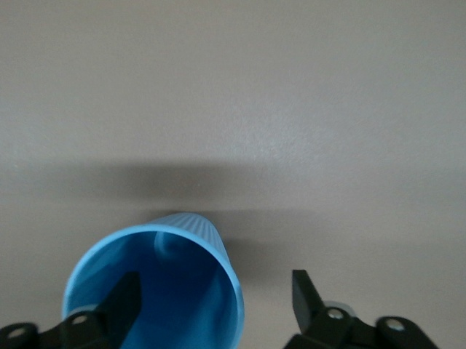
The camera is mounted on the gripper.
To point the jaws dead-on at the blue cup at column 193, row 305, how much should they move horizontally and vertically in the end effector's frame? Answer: Left by 1.8 cm, then down by 3.4 cm
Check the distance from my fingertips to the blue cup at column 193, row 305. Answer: Approx. 4.8 cm
